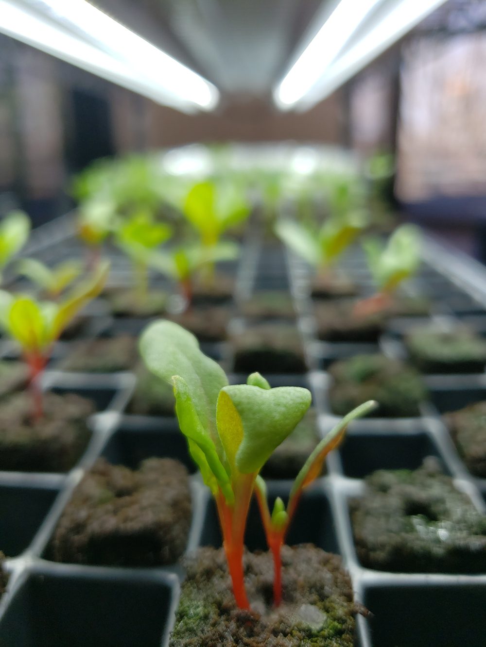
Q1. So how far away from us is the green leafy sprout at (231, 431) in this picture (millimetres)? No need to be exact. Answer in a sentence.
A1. Seen from the camera, the green leafy sprout at (231, 431) lies at a depth of 123 mm.

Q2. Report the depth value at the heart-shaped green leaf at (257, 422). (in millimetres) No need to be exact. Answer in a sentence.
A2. The heart-shaped green leaf at (257, 422) is at a depth of 112 mm.

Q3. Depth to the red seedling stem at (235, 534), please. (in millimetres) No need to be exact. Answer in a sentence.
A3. The red seedling stem at (235, 534) appears at a camera distance of 129 mm.

